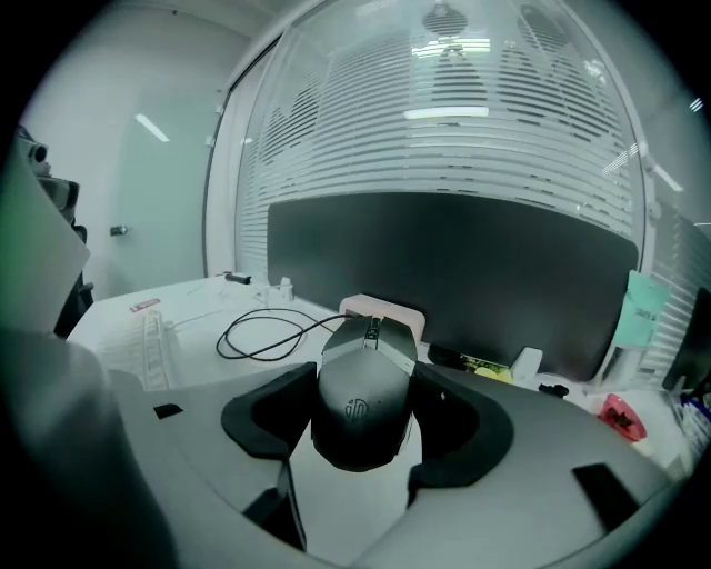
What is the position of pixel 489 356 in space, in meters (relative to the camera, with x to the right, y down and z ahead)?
(0.203, 0.116, 0.215)

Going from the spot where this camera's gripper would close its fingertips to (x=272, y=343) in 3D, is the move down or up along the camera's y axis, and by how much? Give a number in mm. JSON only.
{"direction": "down", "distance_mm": 50}

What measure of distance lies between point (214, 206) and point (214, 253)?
8.71 inches

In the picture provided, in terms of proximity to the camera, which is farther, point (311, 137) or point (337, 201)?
point (311, 137)

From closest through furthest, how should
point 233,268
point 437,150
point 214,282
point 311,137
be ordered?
point 437,150 → point 311,137 → point 214,282 → point 233,268

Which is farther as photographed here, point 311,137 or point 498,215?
point 311,137

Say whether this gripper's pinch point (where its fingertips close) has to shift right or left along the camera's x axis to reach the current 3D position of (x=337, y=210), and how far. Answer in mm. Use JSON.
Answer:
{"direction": "left", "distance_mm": 40}

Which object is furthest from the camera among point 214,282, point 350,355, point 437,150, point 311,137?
point 214,282

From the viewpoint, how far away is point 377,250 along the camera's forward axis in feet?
0.930

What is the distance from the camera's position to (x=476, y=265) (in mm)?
209

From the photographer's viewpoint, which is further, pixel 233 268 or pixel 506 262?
pixel 233 268

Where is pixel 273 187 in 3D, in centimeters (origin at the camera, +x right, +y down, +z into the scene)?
(-30.9, -33.9, 50.5)

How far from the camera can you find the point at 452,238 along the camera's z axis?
8.61 inches

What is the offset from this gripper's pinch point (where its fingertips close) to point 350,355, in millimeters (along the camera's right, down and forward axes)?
(0, -9, -9)

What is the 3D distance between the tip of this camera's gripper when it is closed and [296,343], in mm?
194

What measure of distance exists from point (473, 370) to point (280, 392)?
236 millimetres

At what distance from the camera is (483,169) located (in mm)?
221

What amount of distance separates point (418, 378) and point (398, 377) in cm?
1.3

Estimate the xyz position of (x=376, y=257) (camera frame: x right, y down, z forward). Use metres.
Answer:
(0.026, -0.045, 0.287)

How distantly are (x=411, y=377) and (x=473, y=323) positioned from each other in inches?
7.38

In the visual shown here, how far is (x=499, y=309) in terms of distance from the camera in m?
0.200

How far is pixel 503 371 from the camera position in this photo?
0.592 feet

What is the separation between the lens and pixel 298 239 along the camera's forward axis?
1.253ft

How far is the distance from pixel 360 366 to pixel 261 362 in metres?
0.196

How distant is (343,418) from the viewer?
0.082 meters

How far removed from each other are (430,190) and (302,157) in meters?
0.395

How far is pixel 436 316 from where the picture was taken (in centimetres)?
25.2
